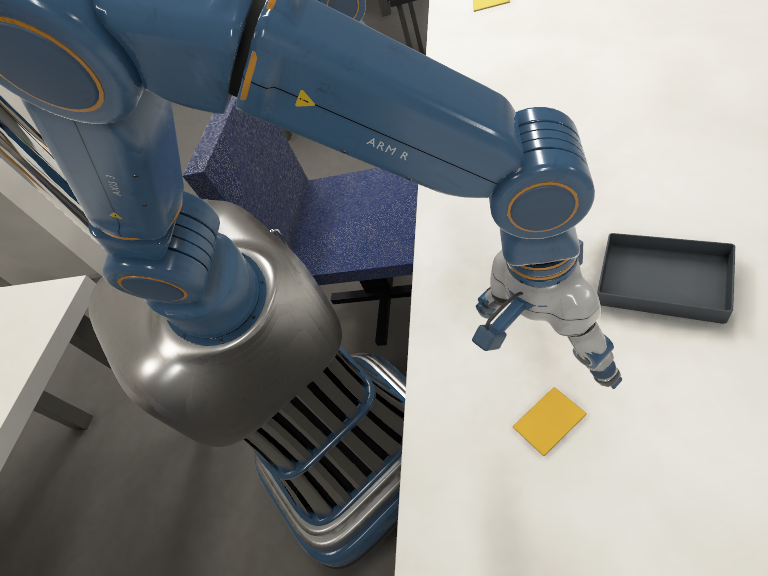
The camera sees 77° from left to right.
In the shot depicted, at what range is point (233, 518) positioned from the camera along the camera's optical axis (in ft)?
5.119

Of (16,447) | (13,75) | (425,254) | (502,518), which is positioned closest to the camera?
(13,75)

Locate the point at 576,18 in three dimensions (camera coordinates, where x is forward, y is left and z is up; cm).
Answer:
(131.2, -52.1, 73.0)

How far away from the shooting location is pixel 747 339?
0.696 meters

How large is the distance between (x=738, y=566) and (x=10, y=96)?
113.34 inches

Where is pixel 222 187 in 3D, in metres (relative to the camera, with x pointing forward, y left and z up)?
(1.197, 0.399, 0.248)

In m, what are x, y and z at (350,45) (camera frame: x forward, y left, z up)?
(0.274, 0.019, 0.137)

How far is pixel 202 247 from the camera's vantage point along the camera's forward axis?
571 mm

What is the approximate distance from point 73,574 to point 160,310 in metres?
1.526

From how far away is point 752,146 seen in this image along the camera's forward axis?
2.933 ft

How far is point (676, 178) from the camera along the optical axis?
90.1cm

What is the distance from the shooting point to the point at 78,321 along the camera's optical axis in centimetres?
124.9

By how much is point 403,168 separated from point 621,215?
0.714 metres

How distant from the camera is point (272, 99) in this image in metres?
0.279

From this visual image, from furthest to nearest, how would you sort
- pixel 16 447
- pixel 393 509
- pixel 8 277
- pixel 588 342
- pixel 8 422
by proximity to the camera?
1. pixel 8 277
2. pixel 16 447
3. pixel 393 509
4. pixel 8 422
5. pixel 588 342

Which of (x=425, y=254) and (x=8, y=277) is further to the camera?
(x=8, y=277)

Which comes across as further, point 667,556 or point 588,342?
point 667,556

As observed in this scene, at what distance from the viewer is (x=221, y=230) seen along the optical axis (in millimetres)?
836

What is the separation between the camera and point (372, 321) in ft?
6.119

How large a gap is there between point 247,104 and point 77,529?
1.979m

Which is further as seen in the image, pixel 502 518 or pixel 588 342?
pixel 502 518

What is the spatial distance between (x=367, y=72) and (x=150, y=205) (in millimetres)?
250

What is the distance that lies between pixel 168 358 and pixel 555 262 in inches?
22.41
